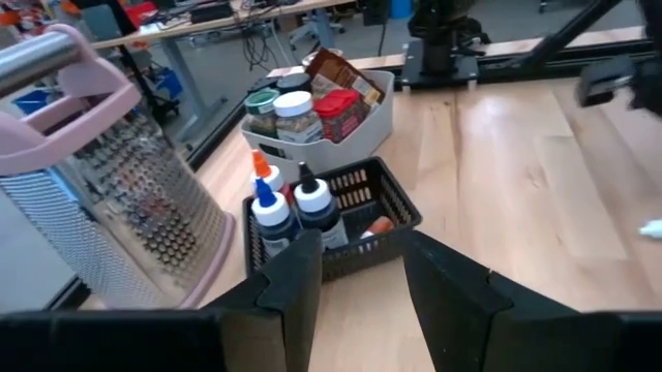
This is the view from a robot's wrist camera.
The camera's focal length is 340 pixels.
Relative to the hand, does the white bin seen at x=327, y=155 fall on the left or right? Left
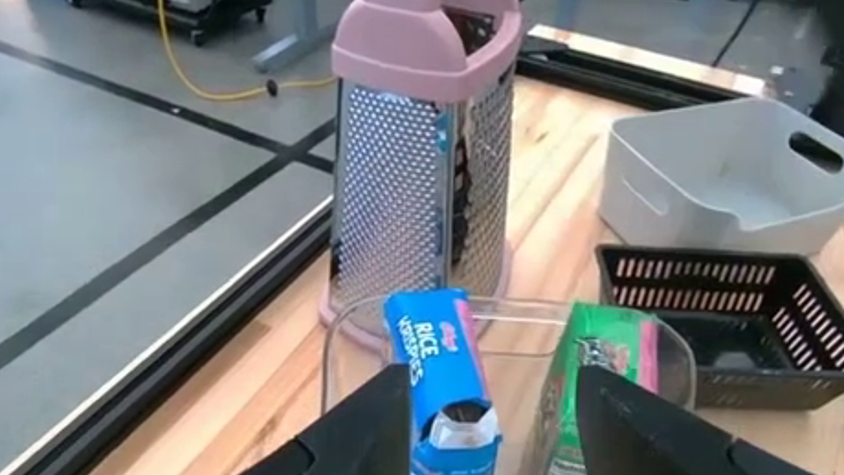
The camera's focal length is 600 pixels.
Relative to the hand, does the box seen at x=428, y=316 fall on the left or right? Left
